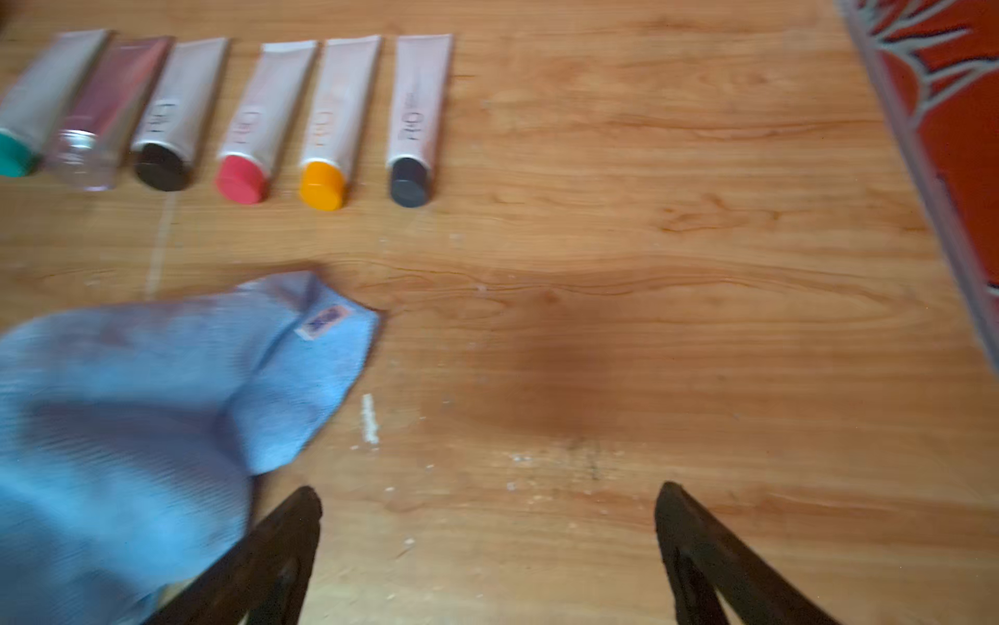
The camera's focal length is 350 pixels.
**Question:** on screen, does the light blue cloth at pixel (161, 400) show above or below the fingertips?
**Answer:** above

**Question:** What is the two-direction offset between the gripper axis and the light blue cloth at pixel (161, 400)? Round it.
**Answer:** left by 0.18 metres; down by 0.04 metres

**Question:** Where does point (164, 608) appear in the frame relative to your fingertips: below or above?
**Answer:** below

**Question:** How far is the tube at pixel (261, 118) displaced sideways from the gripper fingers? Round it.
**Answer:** left by 0.18 metres

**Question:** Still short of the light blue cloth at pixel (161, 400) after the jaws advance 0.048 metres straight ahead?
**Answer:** yes

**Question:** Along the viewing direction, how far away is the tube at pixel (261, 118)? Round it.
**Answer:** 0.27 metres

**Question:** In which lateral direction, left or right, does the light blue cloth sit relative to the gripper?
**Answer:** left

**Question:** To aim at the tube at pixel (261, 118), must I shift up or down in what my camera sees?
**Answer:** up

